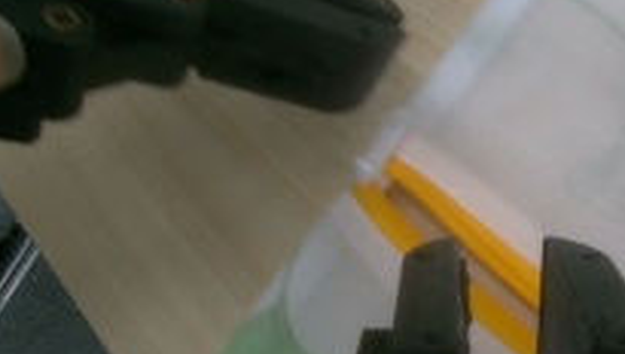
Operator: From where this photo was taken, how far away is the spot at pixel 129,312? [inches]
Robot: Approximately 8.5 inches
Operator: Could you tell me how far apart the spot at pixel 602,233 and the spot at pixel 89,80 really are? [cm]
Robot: Approximately 10.5 centimetres
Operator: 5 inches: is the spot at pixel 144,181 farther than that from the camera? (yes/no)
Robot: Yes
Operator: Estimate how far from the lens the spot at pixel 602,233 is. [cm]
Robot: Approximately 13.8 centimetres
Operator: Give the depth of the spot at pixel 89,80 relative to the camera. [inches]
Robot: Approximately 4.8 inches
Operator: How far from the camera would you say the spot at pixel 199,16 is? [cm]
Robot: Approximately 12.5 centimetres
